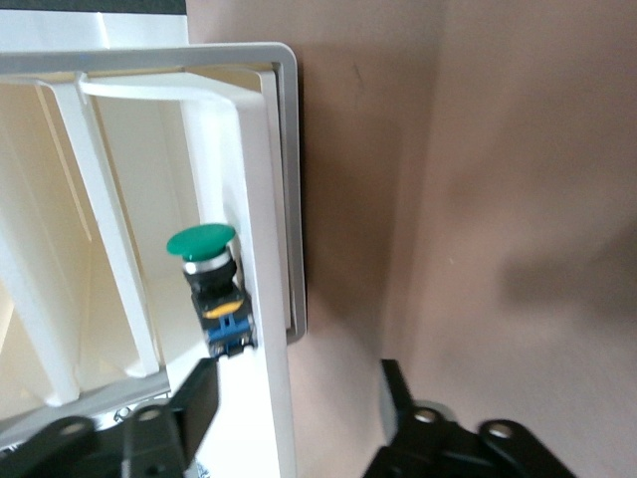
1. What is the Euclidean distance from the gripper fingertips to the green-capped button? Use centimeters.
8.8 cm
